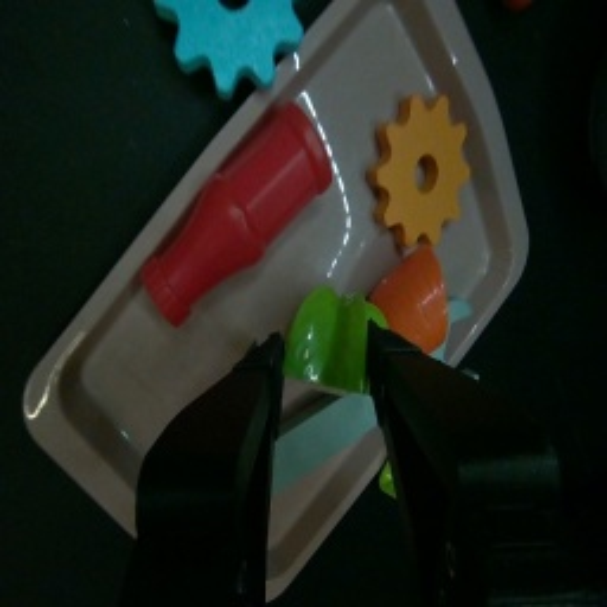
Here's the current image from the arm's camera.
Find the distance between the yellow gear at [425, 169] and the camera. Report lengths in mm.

183 millimeters

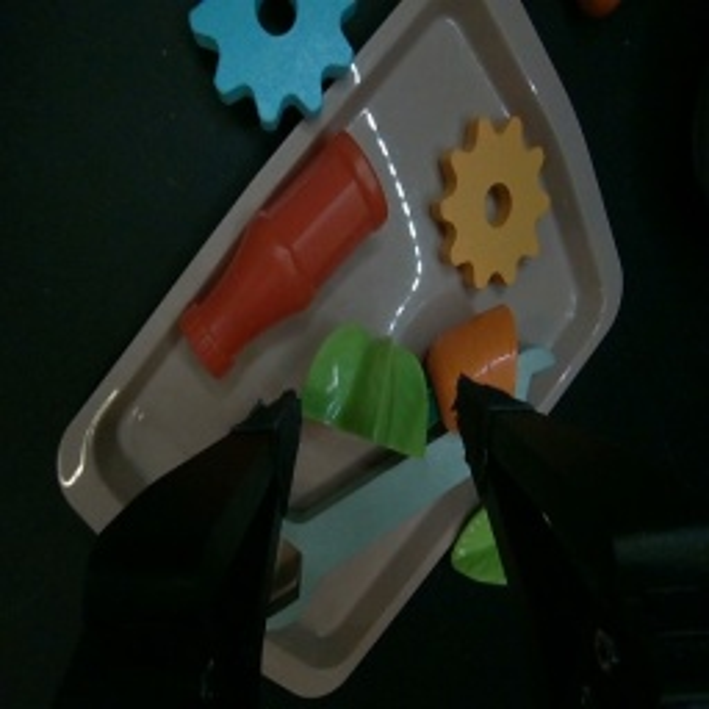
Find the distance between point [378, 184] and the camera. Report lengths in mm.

145 millimeters

